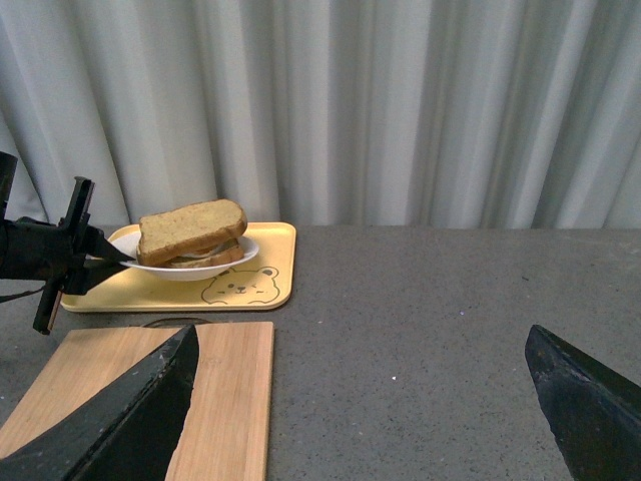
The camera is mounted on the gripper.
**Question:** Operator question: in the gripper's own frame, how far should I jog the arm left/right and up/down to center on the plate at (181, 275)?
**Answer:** Left: 18.5 cm, down: 21.4 cm.

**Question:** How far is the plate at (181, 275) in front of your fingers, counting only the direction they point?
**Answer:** Around 34.0 cm.

